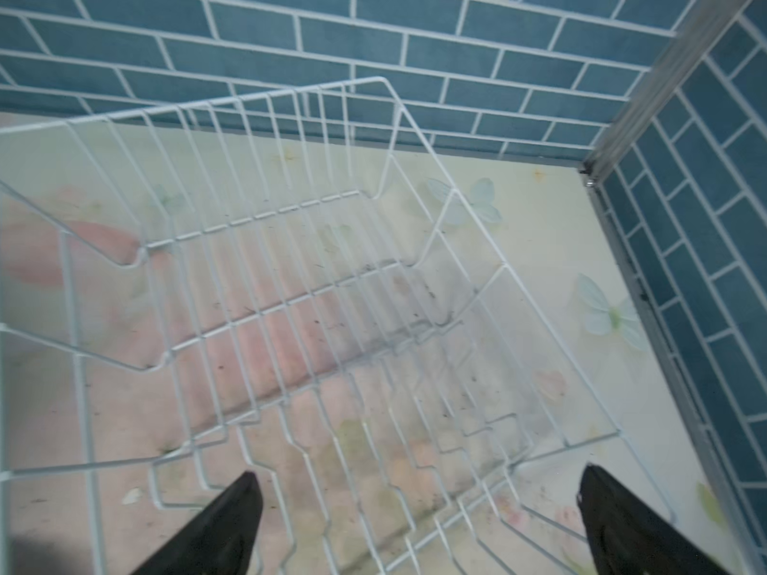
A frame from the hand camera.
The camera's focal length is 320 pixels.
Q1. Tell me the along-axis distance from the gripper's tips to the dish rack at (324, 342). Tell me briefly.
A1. 8.6 in forward.

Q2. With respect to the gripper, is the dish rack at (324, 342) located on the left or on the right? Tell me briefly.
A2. My answer: left.

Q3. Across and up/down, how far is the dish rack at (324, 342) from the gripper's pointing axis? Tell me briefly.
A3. The gripper should go 3.6 in left and 3.8 in down.

